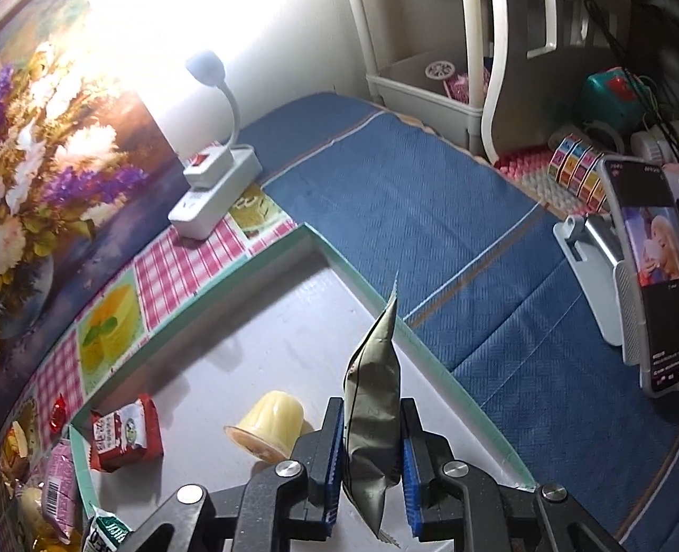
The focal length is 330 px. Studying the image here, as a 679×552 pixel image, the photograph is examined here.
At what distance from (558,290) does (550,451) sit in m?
0.115

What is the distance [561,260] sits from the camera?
0.210 m

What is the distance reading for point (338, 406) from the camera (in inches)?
4.16

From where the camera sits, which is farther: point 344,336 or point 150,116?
point 150,116

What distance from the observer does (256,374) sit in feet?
0.713

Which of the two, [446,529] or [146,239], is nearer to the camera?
[446,529]

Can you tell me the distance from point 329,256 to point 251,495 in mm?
193

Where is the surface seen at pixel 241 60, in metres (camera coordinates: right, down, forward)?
(-0.151, -0.328, 0.394)

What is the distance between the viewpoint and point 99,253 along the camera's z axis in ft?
1.055

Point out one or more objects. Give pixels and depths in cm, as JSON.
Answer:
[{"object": "thin grey packet", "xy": [372, 414], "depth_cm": 9.3}]

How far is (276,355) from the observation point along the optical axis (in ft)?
0.726

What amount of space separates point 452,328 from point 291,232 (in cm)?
13.6

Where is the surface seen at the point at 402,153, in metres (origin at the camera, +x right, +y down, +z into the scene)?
(0.063, -0.130, 0.320)

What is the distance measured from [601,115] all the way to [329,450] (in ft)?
1.439

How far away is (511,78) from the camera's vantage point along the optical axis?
0.222 m

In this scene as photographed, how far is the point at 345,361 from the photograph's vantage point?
20.6 centimetres

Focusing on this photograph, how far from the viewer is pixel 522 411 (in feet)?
0.525

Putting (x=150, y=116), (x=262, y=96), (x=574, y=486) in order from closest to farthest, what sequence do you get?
(x=574, y=486), (x=150, y=116), (x=262, y=96)
